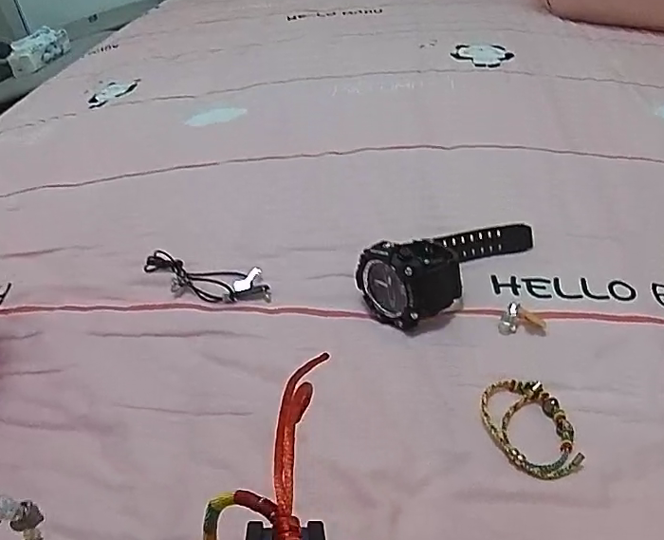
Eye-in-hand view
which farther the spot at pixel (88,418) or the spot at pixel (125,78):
The spot at pixel (125,78)
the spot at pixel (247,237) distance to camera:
18.8 in
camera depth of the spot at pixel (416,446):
11.3 in
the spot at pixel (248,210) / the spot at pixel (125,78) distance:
24.9 in
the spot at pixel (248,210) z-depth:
20.2 in
